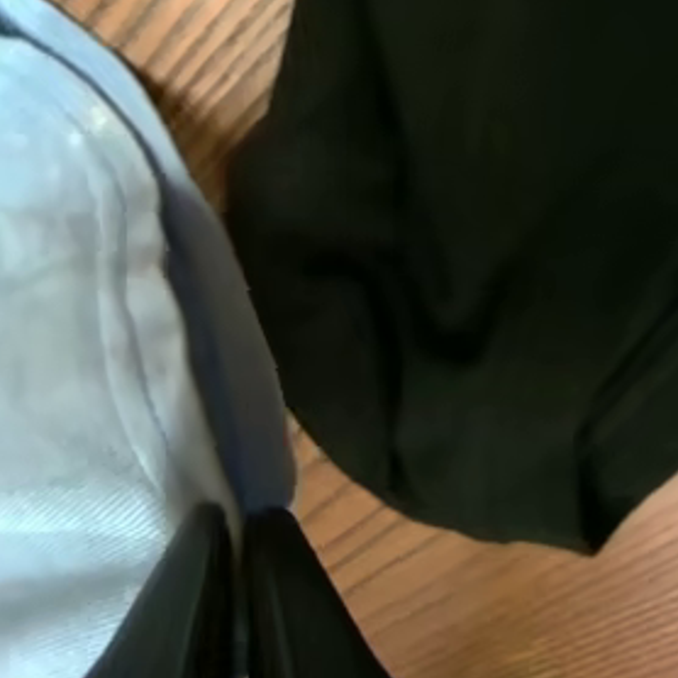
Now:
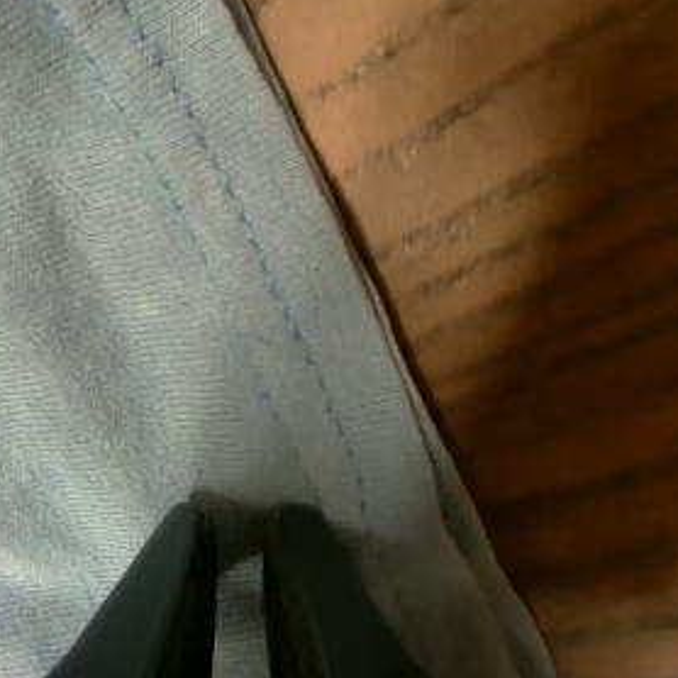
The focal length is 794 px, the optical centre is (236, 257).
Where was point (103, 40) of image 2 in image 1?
out of view
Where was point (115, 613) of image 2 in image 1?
on the gripper
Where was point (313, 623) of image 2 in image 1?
on the gripper
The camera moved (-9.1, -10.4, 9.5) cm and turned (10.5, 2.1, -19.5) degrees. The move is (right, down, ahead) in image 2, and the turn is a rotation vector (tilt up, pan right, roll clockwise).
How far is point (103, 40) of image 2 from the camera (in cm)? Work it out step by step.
Match in image 1: out of view, so can't triangulate
Depth by eye ~ 8.8 cm
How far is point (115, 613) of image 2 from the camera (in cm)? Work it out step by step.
Match in image 1: it moves with the camera, so can't triangulate
Depth by eye ~ 6.6 cm
